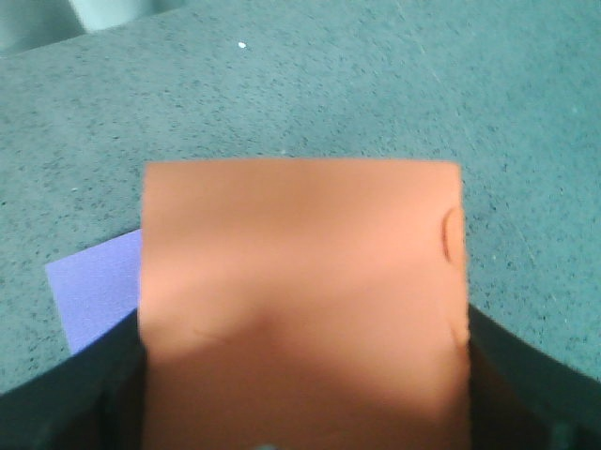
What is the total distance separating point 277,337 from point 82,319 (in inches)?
7.74

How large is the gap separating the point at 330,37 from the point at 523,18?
162 millimetres

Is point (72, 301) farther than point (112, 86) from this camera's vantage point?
No

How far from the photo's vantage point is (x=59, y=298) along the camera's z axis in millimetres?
243

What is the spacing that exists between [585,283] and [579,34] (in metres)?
0.206

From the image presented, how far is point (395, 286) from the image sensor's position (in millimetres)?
83

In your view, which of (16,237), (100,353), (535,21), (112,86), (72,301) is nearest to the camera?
(100,353)

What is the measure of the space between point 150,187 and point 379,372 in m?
0.052

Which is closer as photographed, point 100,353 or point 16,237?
point 100,353

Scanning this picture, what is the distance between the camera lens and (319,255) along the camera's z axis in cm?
8.3

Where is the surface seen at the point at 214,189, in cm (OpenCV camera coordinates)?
(-1.6, -0.3, 8.4)

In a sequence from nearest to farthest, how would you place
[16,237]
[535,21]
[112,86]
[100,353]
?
[100,353] < [16,237] < [112,86] < [535,21]

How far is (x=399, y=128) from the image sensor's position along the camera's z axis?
1.141ft

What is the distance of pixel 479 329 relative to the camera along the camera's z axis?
8.8 centimetres

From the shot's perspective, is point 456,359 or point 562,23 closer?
point 456,359

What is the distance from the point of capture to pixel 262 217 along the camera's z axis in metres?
0.084

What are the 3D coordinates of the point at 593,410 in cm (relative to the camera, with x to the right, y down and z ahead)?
(4.0, 2.8, 6.4)

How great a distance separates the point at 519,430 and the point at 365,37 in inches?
13.53

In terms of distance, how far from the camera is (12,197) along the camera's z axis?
0.315 m

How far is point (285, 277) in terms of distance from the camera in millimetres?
83

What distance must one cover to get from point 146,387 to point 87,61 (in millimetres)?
328

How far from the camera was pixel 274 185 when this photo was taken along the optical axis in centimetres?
8.4

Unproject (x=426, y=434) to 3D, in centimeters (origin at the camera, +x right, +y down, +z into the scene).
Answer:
(2.2, 4.0, 8.1)
